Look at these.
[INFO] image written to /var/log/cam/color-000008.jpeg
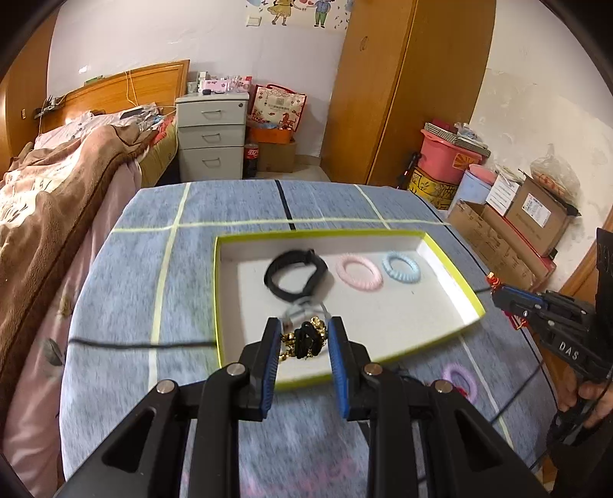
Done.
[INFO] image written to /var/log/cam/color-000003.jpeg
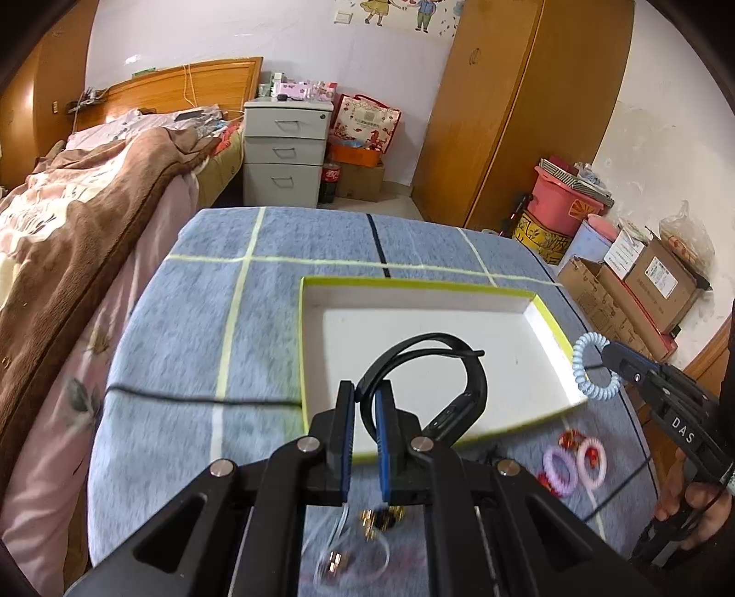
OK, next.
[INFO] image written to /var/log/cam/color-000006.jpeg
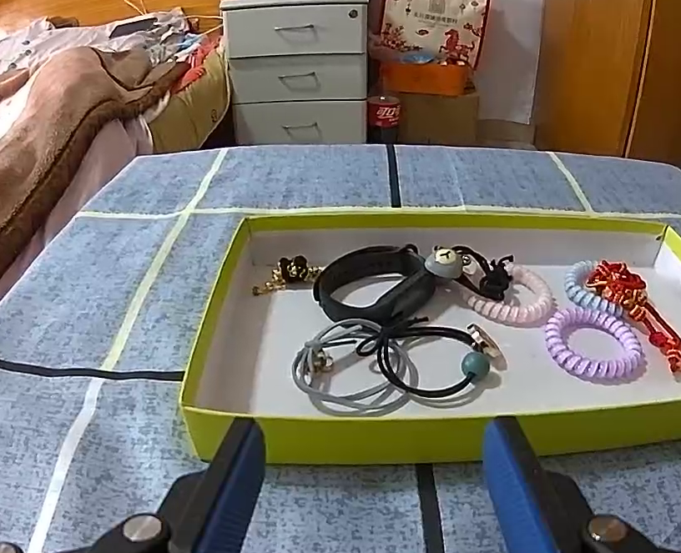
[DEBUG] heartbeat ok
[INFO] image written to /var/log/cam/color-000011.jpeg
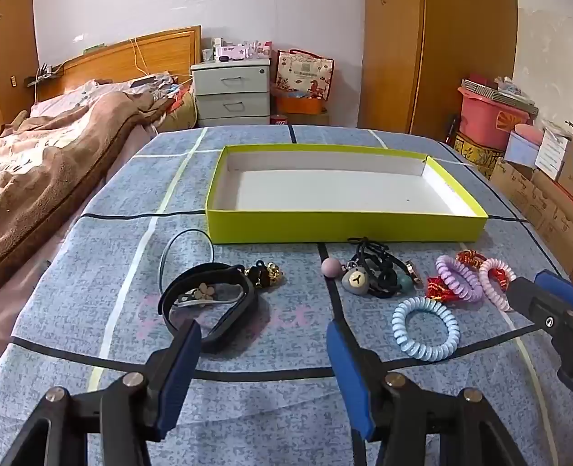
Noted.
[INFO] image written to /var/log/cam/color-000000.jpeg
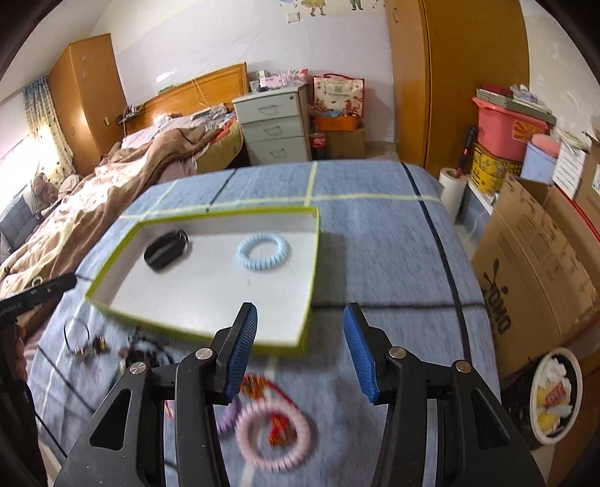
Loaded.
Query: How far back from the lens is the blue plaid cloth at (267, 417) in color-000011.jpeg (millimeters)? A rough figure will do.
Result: Its depth is about 122 millimetres.
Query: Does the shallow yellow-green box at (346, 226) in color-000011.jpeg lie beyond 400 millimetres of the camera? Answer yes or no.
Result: no
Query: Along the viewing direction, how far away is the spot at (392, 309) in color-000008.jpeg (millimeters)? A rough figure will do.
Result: It's 235 millimetres away.
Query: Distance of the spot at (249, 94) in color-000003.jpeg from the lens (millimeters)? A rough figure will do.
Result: Approximately 1093 millimetres.
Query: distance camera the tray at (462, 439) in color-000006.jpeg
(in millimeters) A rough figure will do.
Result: Depth: 184 millimetres.
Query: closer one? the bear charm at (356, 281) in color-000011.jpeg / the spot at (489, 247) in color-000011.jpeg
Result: The bear charm at (356, 281) in color-000011.jpeg, by the look of it.
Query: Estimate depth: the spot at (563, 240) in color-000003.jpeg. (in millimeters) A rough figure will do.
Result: 944 millimetres, roughly.
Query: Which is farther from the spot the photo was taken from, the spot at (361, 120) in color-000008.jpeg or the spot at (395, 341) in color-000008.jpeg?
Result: That's the spot at (361, 120) in color-000008.jpeg.
